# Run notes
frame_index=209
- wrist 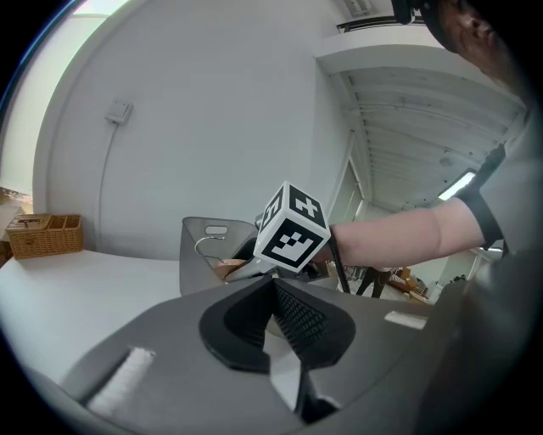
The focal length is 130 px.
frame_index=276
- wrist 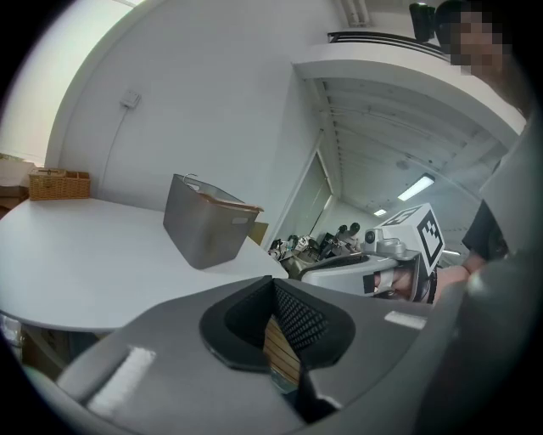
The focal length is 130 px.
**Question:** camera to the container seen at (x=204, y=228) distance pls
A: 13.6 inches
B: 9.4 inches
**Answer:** A

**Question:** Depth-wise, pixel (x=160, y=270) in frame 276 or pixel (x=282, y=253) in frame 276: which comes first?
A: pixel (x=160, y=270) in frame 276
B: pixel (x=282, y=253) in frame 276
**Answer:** A

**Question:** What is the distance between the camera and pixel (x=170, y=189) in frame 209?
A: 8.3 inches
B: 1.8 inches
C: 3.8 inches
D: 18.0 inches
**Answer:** D

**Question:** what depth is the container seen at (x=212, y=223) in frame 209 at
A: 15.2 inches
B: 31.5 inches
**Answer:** A

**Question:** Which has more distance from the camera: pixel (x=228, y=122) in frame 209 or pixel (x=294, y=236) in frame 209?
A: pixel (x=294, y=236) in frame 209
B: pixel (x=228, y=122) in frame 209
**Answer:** B

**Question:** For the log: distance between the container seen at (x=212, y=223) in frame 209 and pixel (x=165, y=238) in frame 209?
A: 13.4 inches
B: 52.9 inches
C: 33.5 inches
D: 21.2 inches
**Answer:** A

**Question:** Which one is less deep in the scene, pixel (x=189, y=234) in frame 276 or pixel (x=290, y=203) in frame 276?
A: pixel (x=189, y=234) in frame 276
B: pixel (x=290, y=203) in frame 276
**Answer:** A

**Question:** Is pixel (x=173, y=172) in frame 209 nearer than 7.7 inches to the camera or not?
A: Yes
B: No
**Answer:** B

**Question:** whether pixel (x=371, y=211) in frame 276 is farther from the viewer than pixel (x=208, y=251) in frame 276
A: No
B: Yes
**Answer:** B

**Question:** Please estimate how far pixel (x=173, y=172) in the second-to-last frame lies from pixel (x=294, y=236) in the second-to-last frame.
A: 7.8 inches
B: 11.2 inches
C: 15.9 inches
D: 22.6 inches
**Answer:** D

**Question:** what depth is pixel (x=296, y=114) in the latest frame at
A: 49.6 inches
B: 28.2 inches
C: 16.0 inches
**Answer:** A

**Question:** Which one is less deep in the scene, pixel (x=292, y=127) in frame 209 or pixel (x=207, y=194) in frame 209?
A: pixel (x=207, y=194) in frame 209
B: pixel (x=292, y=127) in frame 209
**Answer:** A

